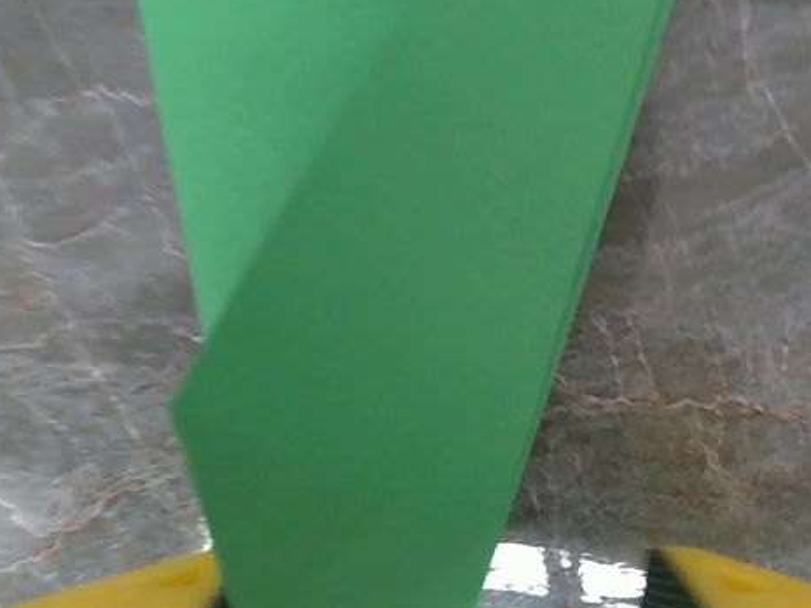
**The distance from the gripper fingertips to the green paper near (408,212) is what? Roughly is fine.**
5 cm

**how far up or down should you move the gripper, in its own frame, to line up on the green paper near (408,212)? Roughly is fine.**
5 cm up

